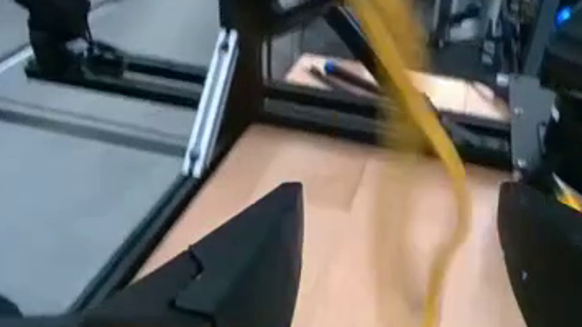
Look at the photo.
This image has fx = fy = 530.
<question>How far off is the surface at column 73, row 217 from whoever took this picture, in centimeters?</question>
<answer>172.7 cm</answer>
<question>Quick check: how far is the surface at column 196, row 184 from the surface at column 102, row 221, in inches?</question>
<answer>50.3 in</answer>
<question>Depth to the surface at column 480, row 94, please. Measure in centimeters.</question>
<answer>67.1 cm</answer>
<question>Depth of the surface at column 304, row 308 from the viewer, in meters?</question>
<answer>0.415 m</answer>
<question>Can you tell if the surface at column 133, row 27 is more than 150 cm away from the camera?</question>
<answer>yes</answer>
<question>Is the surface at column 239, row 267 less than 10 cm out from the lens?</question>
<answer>yes</answer>
